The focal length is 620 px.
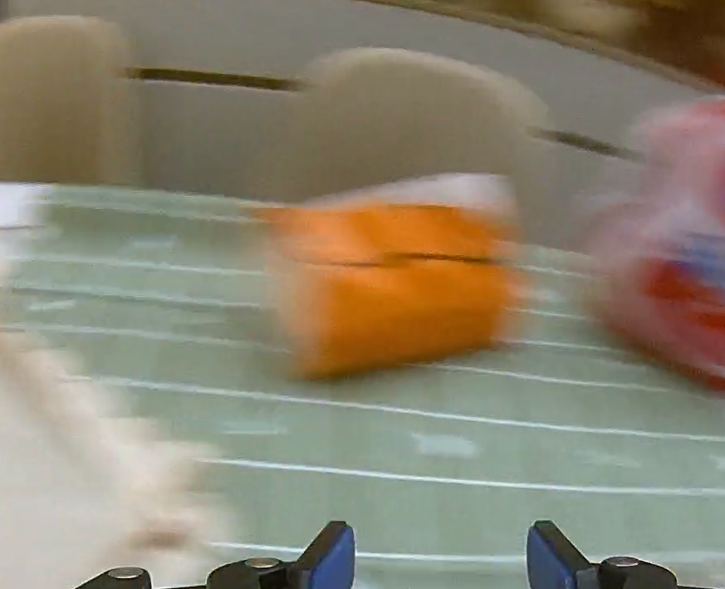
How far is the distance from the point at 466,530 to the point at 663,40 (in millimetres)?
1385

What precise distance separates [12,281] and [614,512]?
399 millimetres

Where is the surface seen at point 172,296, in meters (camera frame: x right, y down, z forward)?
(-0.123, -0.001, 0.389)

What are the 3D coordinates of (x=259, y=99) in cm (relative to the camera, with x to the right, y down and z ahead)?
(-19.9, -37.1, 112.8)

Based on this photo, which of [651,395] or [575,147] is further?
[575,147]

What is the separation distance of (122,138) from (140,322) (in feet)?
2.562

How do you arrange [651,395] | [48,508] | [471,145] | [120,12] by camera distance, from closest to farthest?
1. [48,508]
2. [651,395]
3. [471,145]
4. [120,12]

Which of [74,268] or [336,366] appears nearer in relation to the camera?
[336,366]

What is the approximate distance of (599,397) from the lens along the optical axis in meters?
0.366

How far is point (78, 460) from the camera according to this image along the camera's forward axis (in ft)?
0.691

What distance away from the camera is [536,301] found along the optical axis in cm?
46.4

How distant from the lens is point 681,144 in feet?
1.239

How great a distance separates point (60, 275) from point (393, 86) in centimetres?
61.7

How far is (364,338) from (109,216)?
0.242m

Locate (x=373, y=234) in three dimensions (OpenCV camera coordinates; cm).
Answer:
(0.5, -3.2, 33.4)

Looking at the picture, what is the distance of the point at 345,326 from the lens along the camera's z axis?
319 millimetres

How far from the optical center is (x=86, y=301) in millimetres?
371

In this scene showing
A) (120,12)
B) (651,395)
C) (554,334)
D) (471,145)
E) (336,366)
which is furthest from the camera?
(120,12)

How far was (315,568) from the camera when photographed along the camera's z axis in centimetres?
10.4

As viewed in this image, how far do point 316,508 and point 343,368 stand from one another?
9.2 centimetres

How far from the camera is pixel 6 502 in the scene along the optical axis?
6.71 inches

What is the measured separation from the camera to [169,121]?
1136 mm

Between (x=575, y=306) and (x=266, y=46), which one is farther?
(x=266, y=46)
